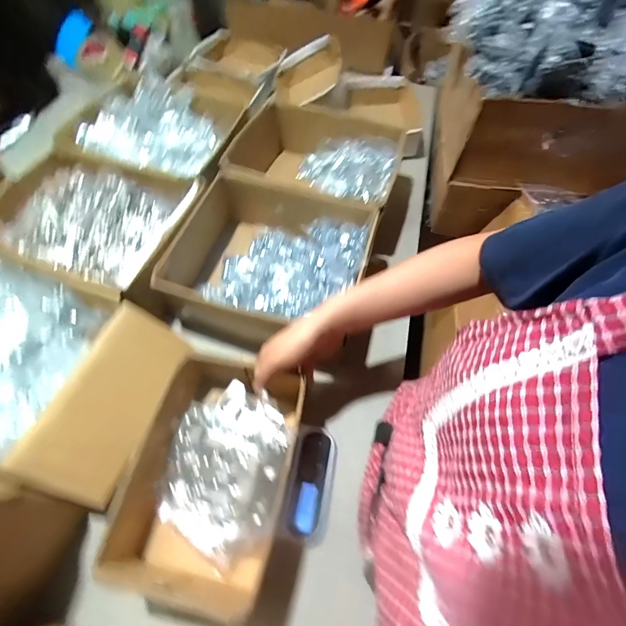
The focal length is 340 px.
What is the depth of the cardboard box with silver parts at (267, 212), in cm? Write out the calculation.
Edges: (160, 292), (365, 207)
Actual span ~ 38.8 cm
Apparent span = sqrt((365 - 160)**2 + (292 - 207)**2) = 222 px
Distance from the camera = focal length * actual span / apparent span = 340 * 38.8 / 222 = 59.4 cm
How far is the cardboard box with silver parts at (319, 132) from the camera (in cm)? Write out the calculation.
Edges: (240, 131), (396, 172)
Actual span ~ 35.5 cm
Apparent span = sqrt((396 - 240)**2 + (172 - 131)**2) = 161 px
Distance from the camera = focal length * actual span / apparent span = 340 * 35.5 / 161 = 75.0 cm
